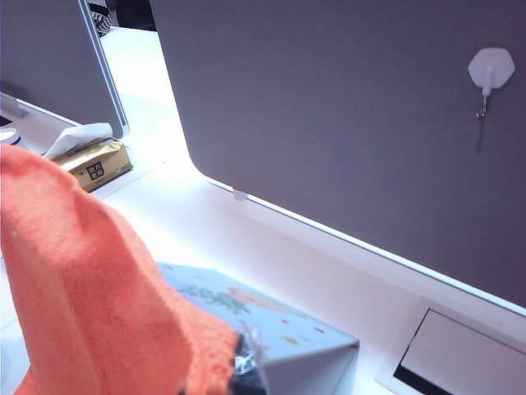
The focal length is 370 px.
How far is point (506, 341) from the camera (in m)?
0.376
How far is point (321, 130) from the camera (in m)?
0.423
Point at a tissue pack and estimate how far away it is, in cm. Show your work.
Position in the image: (103, 160)
Endpoints: (86, 147), (103, 184)
Span in the image = √((103 − 86)² + (184 − 147)²) = 41 px
Real span ≈ 6.9 cm
Depth = focal length × real span ÷ span in the image = 370 × 6.9 ÷ 41 = 62.3 cm
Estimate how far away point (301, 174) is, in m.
0.482
